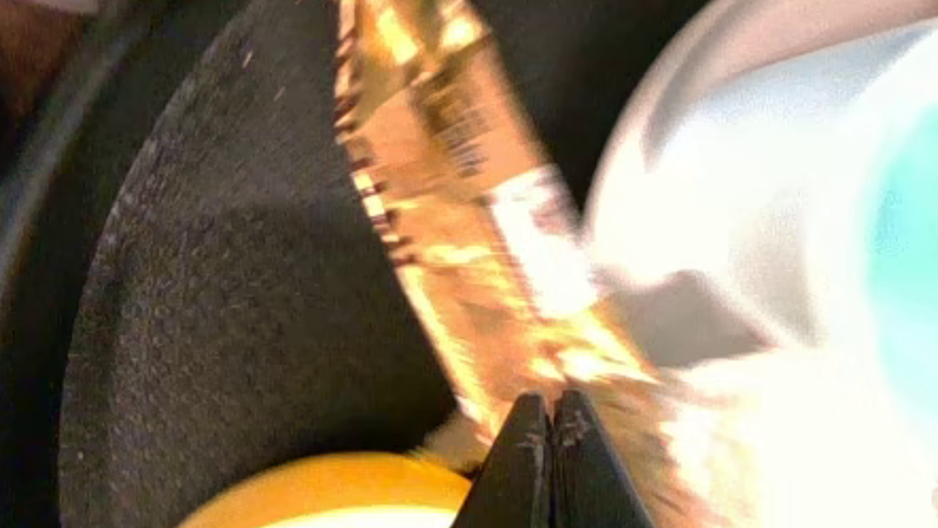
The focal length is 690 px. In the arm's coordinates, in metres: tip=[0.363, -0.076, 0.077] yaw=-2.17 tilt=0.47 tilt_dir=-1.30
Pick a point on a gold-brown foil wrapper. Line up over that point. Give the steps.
Gold-brown foil wrapper: pixel (461, 189)
Where the gripper would land: (480, 323)
Offset right in the image ≈ -0.003 m
Offset up in the image ≈ 0.027 m
Image right, in the arm's axes = (cos(yaw), sin(yaw)) = (cos(-2.17), sin(-2.17)) = (-0.564, -0.826)
Image up, in the arm's axes = (-sin(yaw), cos(yaw)) = (0.826, -0.564)
Move = offset right × image right + offset up × image up = -0.003 × (-0.564, -0.826) + 0.027 × (0.826, -0.564) = (0.024, -0.013) m
Target = tip + move = (0.363, -0.076) + (0.024, -0.013) = (0.387, -0.089) m
Distance to move = √(0.024² + (-0.013)²) = 0.027 m
Lined up to begin with (within 0.02 m)? 0.027 ≥ 0.02, so no
